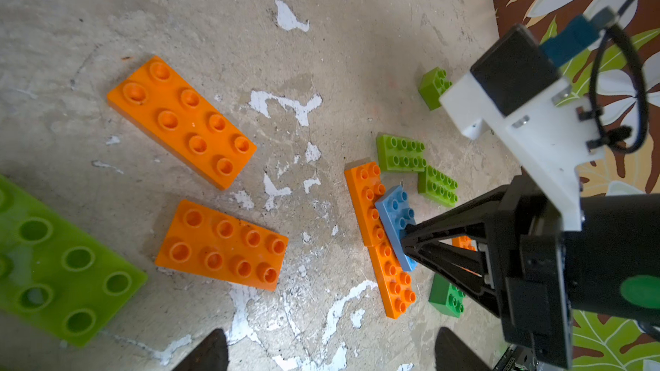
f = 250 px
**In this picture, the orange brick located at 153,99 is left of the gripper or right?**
left

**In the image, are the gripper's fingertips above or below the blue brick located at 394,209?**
below

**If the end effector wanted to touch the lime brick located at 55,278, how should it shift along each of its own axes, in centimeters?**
10.5 cm left, 2.2 cm up, 0.9 cm forward

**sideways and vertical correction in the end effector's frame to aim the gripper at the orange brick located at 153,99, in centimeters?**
8.7 cm left, 7.6 cm up

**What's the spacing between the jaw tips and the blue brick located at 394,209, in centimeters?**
about 13.2 cm

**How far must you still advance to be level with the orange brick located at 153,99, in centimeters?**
about 6.7 cm

